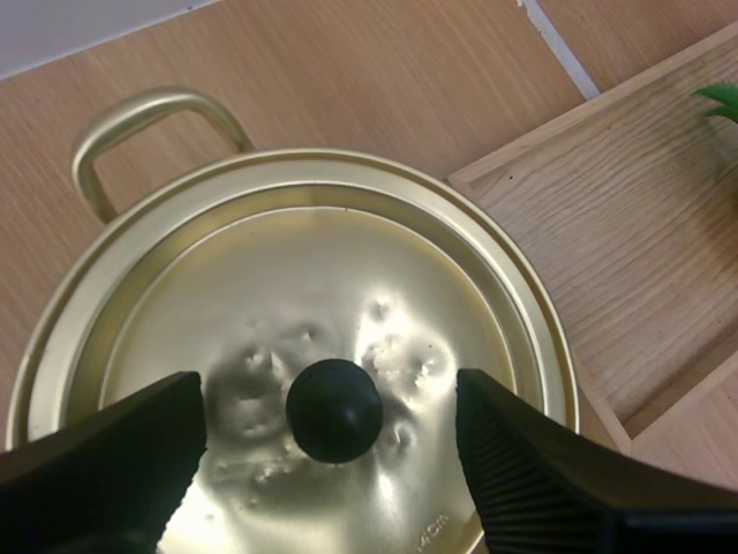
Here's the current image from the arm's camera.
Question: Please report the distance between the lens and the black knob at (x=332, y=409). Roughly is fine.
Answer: 11 centimetres.

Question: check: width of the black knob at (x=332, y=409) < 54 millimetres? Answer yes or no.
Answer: Yes.

